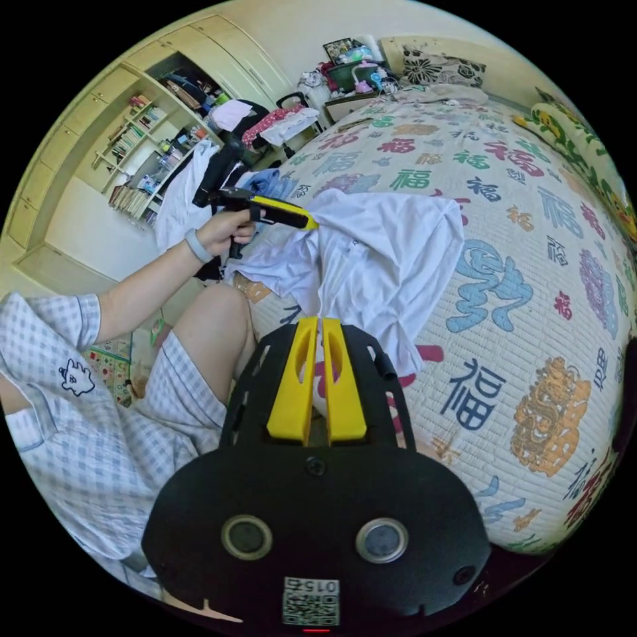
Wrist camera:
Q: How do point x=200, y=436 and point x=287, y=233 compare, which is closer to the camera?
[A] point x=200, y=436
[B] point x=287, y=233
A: [A] point x=200, y=436
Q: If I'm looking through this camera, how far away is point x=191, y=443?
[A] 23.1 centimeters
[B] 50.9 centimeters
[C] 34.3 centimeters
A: [A] 23.1 centimeters
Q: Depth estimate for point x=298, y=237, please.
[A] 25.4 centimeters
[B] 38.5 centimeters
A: [B] 38.5 centimeters
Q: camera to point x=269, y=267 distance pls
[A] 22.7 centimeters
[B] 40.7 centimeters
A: [B] 40.7 centimeters
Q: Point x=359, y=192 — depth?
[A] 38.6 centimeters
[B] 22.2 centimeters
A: [A] 38.6 centimeters
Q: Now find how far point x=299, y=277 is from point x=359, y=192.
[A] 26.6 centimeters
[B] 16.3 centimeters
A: [A] 26.6 centimeters
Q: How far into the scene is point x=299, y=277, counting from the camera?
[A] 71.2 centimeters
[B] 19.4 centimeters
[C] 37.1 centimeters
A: [C] 37.1 centimeters
